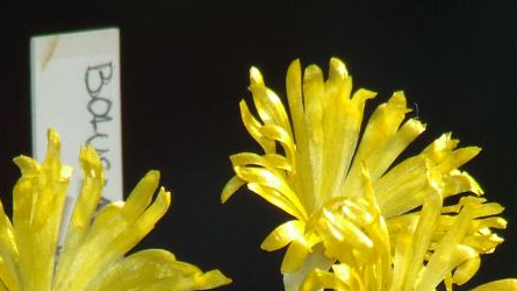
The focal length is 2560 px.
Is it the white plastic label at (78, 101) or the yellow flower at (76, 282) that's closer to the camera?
yellow flower

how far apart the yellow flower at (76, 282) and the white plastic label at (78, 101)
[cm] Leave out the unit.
5.2

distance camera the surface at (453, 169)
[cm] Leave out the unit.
27.4

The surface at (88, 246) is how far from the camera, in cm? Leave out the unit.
26.2

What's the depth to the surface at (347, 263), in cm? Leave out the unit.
25.5

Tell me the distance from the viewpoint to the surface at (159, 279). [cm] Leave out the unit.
26.1

